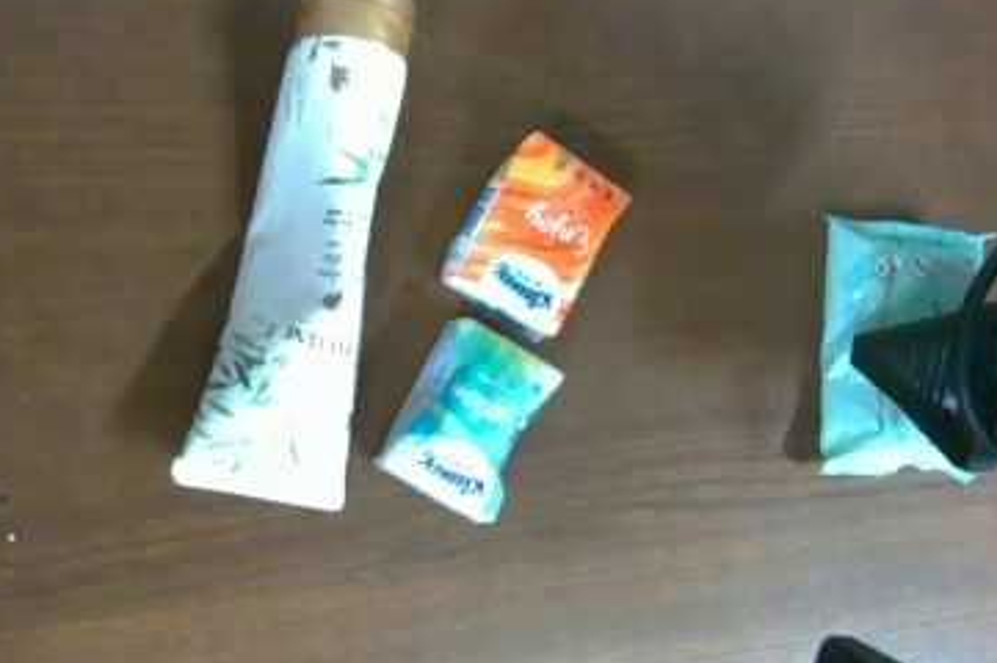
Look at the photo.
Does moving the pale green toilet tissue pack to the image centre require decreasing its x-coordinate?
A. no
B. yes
B.
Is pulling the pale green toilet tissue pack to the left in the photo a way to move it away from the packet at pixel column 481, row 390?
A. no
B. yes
A.
